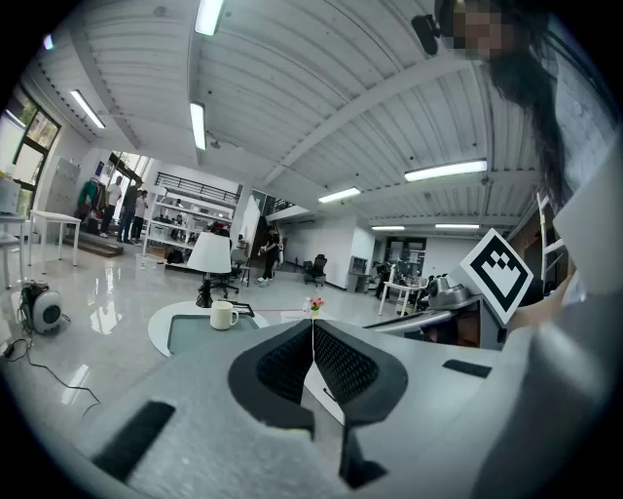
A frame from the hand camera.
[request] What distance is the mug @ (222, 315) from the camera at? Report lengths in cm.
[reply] Estimated at 47.2 centimetres.
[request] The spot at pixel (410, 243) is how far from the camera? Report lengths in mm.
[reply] About 5353 millimetres from the camera.
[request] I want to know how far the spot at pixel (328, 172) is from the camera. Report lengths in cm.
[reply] 302.5 centimetres, roughly.
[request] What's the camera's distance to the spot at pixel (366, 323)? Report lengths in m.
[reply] I'd say 2.490 metres.
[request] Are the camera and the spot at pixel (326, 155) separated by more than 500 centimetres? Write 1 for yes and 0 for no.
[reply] 0
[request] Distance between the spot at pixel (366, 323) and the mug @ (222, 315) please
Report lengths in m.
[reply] Looks like 2.678 metres.
